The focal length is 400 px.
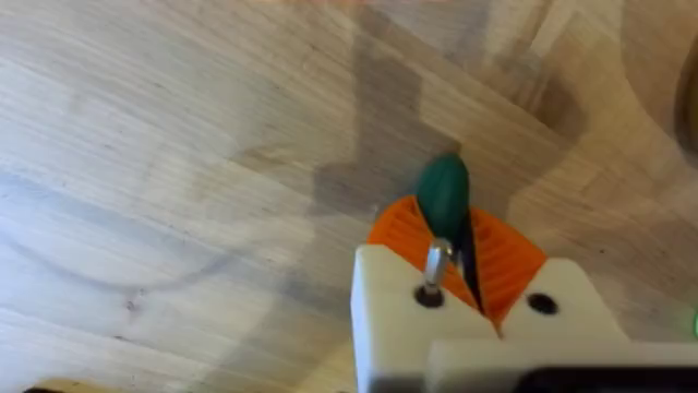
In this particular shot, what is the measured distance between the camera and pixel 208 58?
6.56 inches

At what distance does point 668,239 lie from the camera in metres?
0.249

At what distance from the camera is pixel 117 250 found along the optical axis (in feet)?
0.676

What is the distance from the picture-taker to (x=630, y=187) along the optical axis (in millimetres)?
225

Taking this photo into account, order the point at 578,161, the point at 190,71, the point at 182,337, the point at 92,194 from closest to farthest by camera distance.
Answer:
the point at 190,71
the point at 92,194
the point at 578,161
the point at 182,337

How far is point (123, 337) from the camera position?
0.236m

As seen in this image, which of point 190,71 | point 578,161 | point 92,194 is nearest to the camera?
point 190,71

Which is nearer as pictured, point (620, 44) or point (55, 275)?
point (620, 44)

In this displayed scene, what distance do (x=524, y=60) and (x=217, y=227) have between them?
0.557 ft

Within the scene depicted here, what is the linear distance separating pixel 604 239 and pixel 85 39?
0.289 metres

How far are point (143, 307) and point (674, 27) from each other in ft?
1.000

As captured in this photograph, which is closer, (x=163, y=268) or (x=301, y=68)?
(x=301, y=68)

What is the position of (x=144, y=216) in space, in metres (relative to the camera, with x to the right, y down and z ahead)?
(-0.101, 0.008, 0.198)

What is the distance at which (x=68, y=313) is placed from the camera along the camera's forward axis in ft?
0.730

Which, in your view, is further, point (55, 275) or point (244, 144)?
point (55, 275)

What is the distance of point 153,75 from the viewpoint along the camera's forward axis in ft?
0.549

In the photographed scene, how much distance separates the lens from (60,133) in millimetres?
174

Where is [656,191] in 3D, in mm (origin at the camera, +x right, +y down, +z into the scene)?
(179, -5, 229)

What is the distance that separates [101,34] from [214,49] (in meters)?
0.043

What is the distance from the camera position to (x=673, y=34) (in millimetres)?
185

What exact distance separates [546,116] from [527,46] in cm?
3.7

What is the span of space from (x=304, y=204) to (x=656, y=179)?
0.198 metres

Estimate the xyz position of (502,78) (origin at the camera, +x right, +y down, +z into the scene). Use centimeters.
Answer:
(7.3, -5.7, 18.5)
